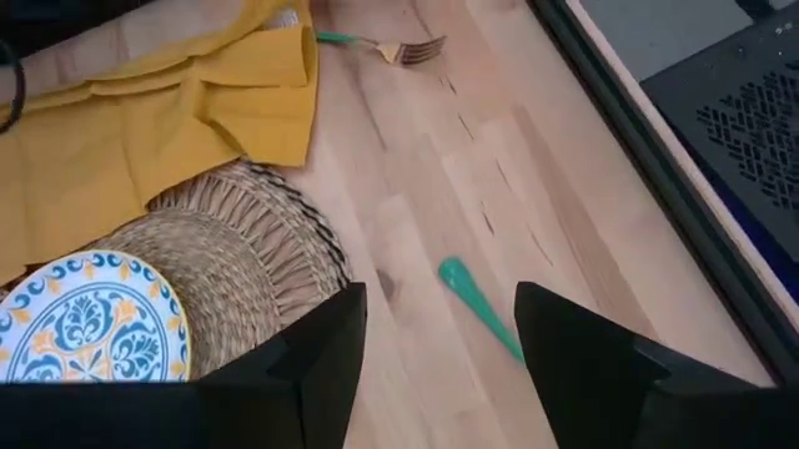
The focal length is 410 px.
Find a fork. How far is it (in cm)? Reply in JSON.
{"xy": [401, 54], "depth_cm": 39.1}
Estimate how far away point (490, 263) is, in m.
0.323
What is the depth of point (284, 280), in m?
0.341
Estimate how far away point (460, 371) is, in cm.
30.2
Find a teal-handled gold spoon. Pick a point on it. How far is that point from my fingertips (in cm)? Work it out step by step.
Where the fingertips would meet: pixel (438, 296), depth ~ 10.9 cm
Teal-handled gold spoon: pixel (453, 272), depth ~ 32.3 cm
Forward = object depth - fingertip depth = 32.3 - 10.9 = 21.4 cm
Right of the fingertips ~ 3.3 cm
Down from the fingertips ~ 1.7 cm
Distance = sqrt(forward**2 + right**2 + down**2) = sqrt(21.4**2 + 3.3**2 + 1.7**2) = 21.7 cm
